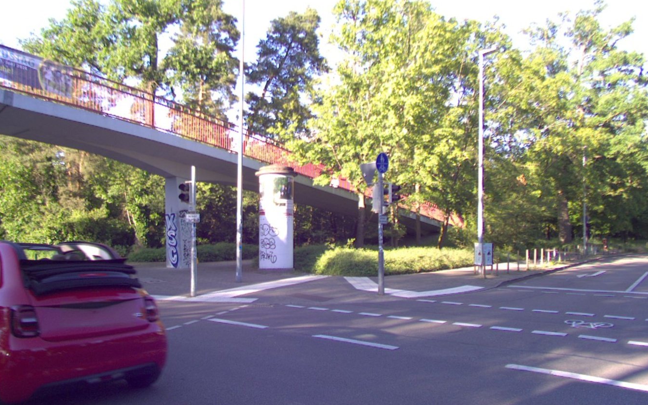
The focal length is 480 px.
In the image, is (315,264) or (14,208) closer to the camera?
(315,264)

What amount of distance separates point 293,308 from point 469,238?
29.3 metres

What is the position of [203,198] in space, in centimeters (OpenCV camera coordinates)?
(-748, -26, 2953)

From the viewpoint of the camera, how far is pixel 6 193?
99.3ft

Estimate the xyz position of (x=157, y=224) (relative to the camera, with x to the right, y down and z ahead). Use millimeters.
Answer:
(-11296, 1428, 31665)

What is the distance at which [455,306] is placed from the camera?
12.0 meters

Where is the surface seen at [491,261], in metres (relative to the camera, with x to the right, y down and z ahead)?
(6.49, 2.29, 19.90)

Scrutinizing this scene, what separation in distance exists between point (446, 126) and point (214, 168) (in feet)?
32.0

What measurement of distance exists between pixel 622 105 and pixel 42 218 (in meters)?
44.7

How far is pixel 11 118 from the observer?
13.9 m

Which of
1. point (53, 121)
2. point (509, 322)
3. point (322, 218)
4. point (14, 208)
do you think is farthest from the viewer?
point (322, 218)

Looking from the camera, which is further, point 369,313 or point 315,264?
point 315,264

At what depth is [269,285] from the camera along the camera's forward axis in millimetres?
15174

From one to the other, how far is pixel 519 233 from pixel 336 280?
70.8ft

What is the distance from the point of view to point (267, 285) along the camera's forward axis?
1517 centimetres

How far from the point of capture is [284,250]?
18438mm

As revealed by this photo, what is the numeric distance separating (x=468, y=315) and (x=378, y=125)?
13.9 meters

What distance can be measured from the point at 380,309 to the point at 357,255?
7.68 metres

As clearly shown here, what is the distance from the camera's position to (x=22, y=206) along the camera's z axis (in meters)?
27.3

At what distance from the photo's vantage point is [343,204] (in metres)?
29.9

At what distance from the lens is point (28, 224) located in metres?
26.7

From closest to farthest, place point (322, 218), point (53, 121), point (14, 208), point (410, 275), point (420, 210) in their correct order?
1. point (53, 121)
2. point (410, 275)
3. point (14, 208)
4. point (420, 210)
5. point (322, 218)
